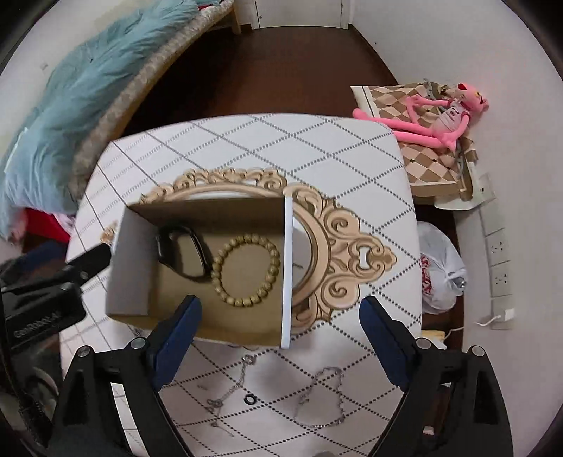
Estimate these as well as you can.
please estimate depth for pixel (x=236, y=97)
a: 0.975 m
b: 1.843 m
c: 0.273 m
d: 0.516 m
a
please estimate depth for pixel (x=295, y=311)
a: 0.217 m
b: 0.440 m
a
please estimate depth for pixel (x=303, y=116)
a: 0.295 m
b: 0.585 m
a
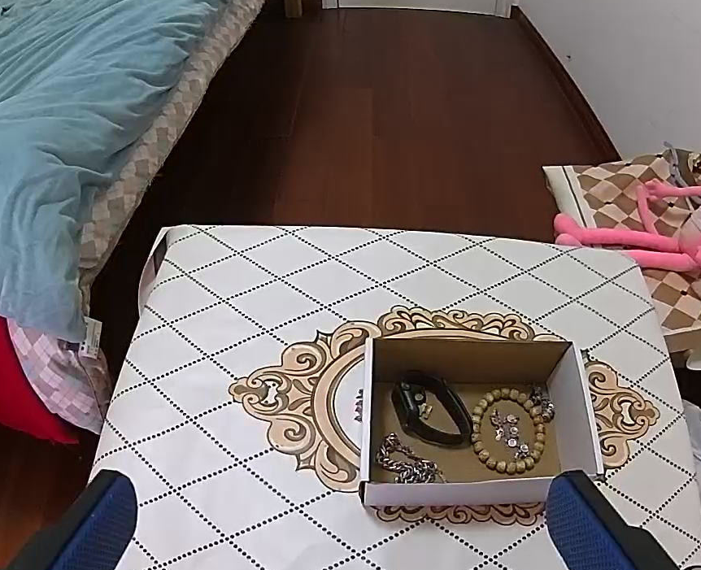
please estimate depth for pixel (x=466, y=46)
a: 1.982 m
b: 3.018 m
a
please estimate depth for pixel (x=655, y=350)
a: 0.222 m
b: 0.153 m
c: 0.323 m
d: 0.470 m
d
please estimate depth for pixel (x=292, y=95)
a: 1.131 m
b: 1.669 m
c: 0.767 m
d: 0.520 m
b
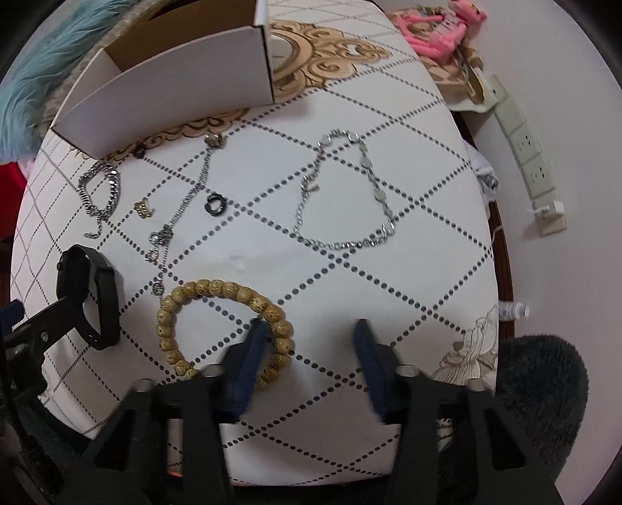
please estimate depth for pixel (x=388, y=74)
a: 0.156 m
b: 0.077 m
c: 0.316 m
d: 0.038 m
a
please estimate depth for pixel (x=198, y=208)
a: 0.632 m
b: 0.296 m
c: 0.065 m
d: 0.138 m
d
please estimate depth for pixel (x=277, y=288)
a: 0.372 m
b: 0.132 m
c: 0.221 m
b
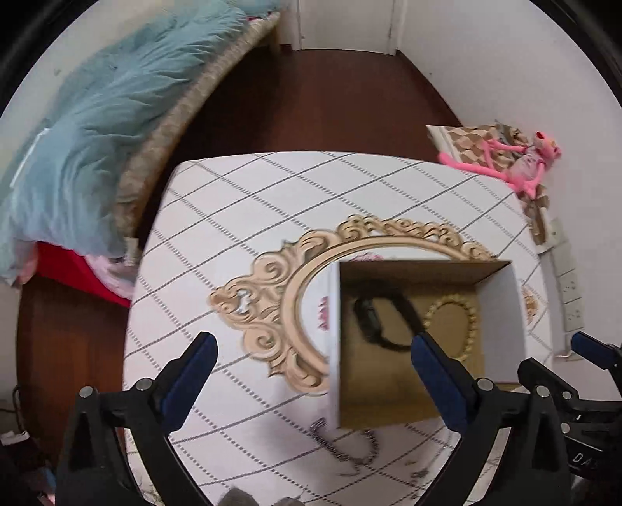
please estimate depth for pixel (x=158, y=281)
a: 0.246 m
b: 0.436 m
a
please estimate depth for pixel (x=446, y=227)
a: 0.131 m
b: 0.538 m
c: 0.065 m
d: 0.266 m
d
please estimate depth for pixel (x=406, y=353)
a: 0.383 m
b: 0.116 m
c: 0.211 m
c
